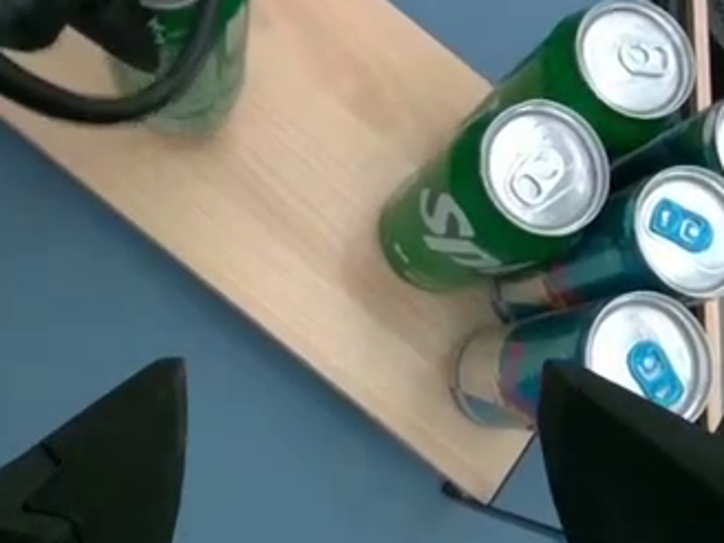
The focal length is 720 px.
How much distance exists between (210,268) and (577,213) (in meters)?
0.174

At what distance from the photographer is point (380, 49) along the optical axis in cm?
40.8

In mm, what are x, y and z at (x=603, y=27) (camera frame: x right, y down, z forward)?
(98, -100, 302)

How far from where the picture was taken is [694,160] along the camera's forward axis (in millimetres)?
299

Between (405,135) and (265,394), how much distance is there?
161mm

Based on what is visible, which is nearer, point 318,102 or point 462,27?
point 318,102

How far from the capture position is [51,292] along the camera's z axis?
1.226 feet

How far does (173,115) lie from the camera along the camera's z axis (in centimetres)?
33.2

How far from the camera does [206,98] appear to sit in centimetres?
32.2

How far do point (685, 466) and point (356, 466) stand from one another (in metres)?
0.332

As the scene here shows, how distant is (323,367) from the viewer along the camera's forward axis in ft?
1.163

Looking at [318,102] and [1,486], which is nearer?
[1,486]

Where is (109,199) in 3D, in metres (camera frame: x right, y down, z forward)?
(-0.126, -0.036, 0.348)

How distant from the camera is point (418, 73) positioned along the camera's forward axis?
41.0 cm

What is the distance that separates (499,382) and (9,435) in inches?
9.61

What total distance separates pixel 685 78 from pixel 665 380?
0.129 metres

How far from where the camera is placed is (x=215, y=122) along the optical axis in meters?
0.360

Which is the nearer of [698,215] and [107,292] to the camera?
[698,215]

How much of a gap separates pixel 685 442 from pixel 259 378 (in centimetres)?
32.6

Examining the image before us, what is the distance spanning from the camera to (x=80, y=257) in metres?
0.382

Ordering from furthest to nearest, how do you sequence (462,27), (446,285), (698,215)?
(462,27), (446,285), (698,215)

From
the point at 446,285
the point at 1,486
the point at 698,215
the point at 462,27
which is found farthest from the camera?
the point at 462,27

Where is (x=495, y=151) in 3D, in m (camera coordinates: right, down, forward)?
(0.050, -0.046, 0.279)
